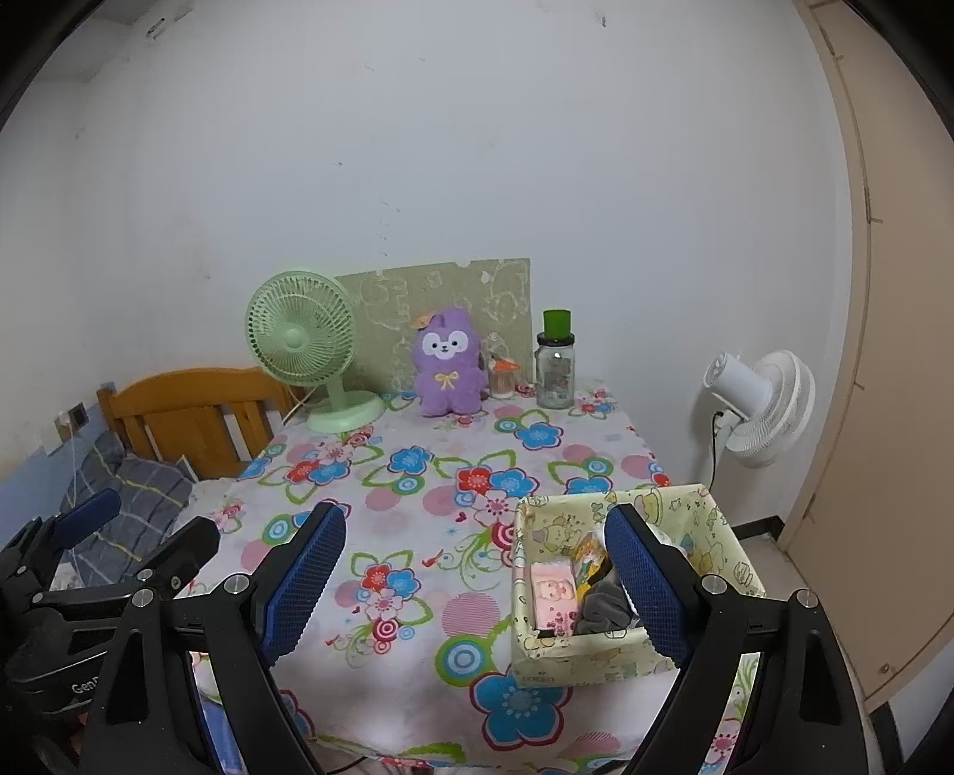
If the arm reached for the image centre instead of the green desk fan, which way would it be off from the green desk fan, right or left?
Right

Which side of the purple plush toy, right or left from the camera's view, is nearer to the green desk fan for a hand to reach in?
Left

